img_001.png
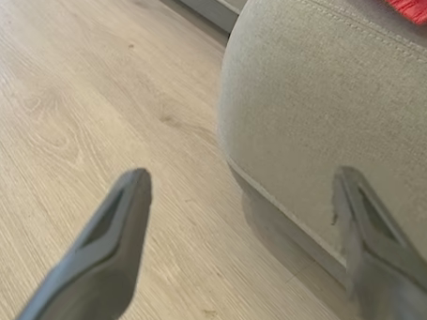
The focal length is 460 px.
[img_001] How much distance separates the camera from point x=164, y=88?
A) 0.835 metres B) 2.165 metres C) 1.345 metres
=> A)
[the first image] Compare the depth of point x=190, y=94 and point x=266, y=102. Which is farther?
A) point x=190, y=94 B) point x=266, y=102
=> A)
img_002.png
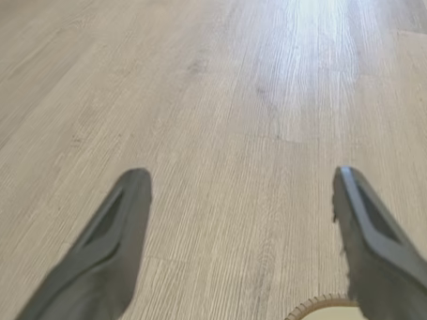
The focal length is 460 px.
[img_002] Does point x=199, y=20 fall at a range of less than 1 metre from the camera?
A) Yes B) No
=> B)
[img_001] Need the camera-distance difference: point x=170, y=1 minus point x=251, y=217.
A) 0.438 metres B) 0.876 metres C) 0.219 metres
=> A)
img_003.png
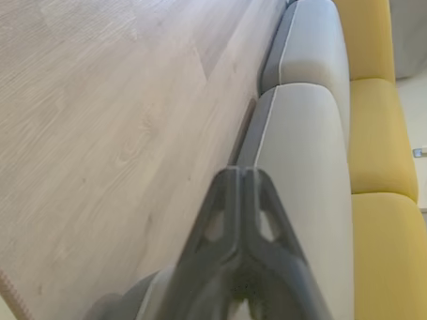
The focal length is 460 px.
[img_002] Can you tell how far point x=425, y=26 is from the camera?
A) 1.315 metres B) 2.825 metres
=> A)
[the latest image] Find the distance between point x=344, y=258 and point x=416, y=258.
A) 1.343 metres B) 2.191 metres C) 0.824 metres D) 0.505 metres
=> D)
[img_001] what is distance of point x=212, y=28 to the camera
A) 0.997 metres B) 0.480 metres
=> A)
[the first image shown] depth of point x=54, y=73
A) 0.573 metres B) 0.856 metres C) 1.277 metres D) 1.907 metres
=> B)
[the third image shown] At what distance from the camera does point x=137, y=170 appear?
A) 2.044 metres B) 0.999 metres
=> B)
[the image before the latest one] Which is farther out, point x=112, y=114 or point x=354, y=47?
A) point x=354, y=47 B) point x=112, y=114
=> A)
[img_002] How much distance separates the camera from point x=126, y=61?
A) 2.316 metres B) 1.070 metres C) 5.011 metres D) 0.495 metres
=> B)
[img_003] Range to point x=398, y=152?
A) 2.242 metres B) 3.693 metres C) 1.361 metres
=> A)
